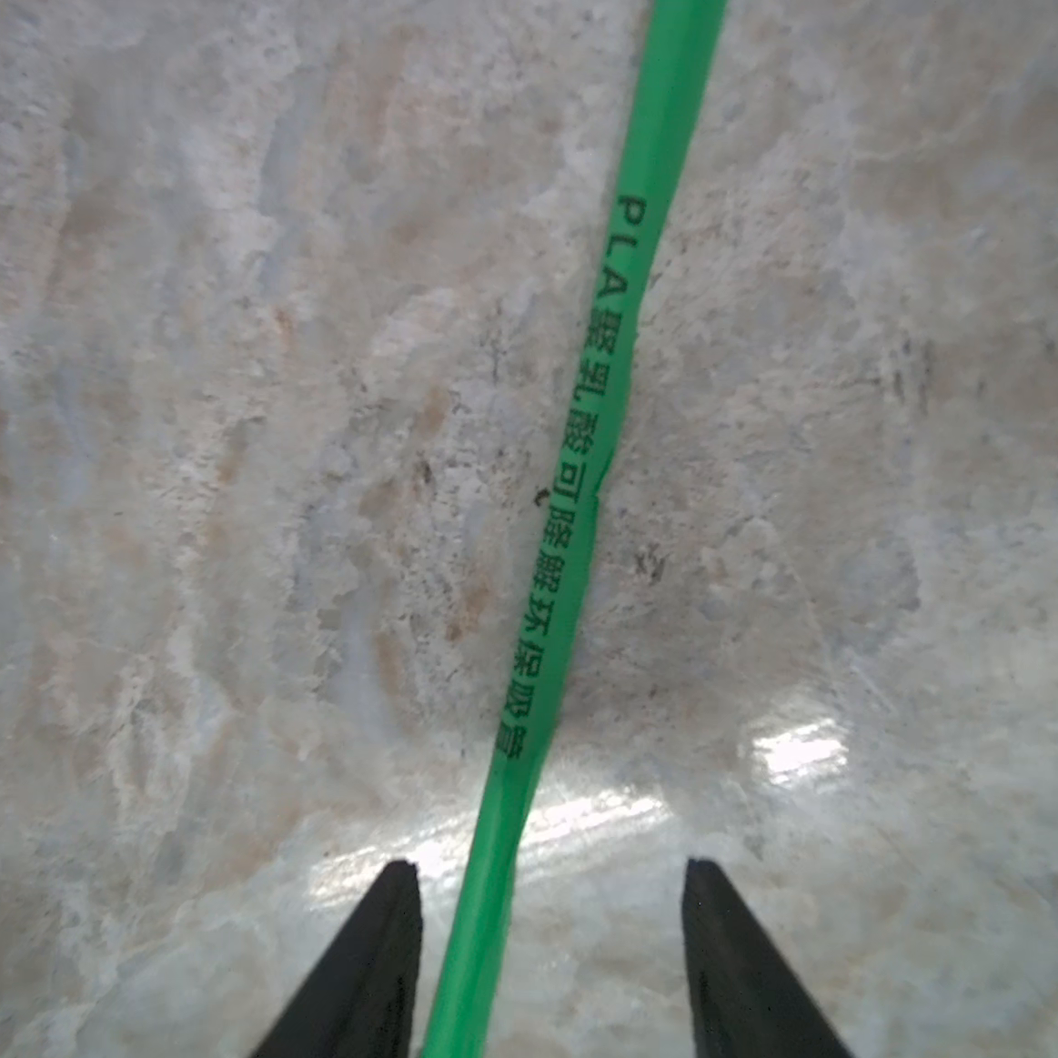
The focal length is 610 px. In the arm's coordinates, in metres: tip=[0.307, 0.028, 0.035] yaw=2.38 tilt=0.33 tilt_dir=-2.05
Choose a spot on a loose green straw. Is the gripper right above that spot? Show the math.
Loose green straw: pixel (584, 493)
Going straight down, the gripper lands at: (580, 807)
Offset right in the picture ≈ 0.000 m
Offset up in the picture ≈ 0.057 m
Picture right, in the arm's axes = (cos(yaw), sin(yaw)) = (cos(2.38), sin(2.38)) = (-0.724, 0.690)
Picture up, in the arm's axes = (-sin(yaw), cos(yaw)) = (-0.690, -0.724)
Move = offset right · picture right + offset up · picture up = 0.000 · (-0.724, 0.690) + 0.057 · (-0.690, -0.724) = (-0.039, -0.041) m
Target = tip + move = (0.307, 0.028) + (-0.039, -0.041) = (0.268, -0.013) m
Length of the move = √((-0.039)² + (-0.041)²) = 0.057 m
Lined up (within 0.02 m)? 0.057 ≥ 0.02, so no
